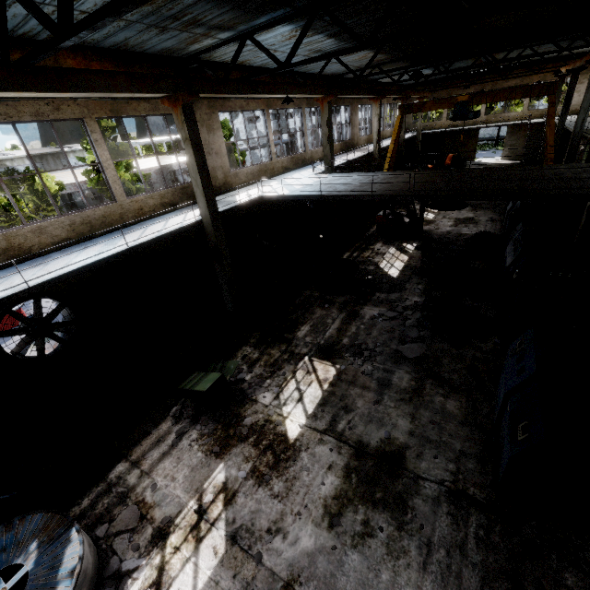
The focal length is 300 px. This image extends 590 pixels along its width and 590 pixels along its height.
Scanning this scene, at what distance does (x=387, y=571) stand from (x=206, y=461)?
4233 mm

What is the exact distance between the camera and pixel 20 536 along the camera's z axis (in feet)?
16.4

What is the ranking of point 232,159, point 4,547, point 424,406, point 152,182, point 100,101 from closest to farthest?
point 4,547, point 424,406, point 100,101, point 152,182, point 232,159

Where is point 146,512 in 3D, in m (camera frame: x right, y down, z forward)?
(-3.10, 4.52, 6.15)

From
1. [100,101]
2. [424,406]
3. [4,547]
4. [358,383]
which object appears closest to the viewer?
[4,547]

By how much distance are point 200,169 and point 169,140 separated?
256 feet

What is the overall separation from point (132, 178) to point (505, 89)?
94.9ft

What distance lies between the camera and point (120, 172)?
2698 centimetres

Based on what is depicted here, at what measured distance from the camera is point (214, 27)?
366 inches

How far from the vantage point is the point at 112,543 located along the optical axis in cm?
573

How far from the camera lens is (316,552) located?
523 centimetres

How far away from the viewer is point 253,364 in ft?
31.7

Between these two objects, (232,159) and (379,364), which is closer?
(379,364)

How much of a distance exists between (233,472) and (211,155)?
13.0m

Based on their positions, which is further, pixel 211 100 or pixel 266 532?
pixel 211 100

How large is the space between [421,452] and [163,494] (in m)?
5.73

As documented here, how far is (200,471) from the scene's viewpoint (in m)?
6.76

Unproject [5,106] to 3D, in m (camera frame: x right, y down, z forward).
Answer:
(-7.70, -5.02, 7.86)

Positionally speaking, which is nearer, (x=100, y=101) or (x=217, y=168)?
(x=100, y=101)

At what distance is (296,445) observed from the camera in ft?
23.1

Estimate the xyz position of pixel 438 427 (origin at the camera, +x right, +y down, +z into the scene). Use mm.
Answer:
(3400, 3137, 6996)

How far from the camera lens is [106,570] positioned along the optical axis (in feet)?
17.6

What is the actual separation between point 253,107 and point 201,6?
316 inches
